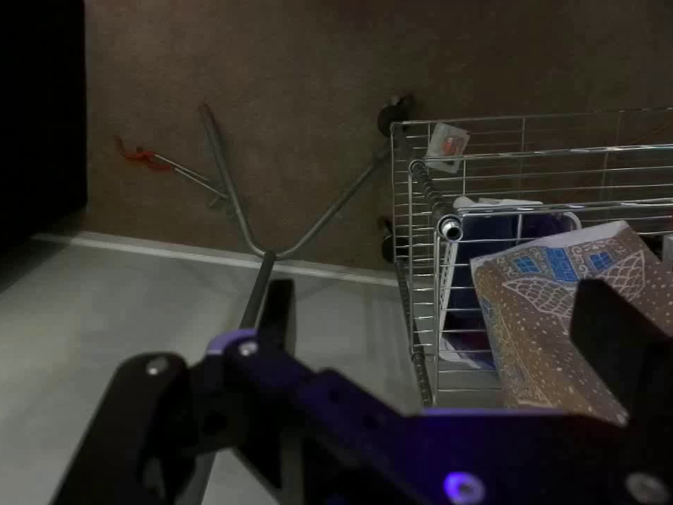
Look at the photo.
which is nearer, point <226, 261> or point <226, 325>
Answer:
point <226, 325>
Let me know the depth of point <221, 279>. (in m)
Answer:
1.54 metres
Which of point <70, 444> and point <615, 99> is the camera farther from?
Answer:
point <615, 99>
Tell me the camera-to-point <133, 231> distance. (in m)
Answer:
1.69 metres
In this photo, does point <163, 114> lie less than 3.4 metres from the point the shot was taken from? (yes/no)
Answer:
yes
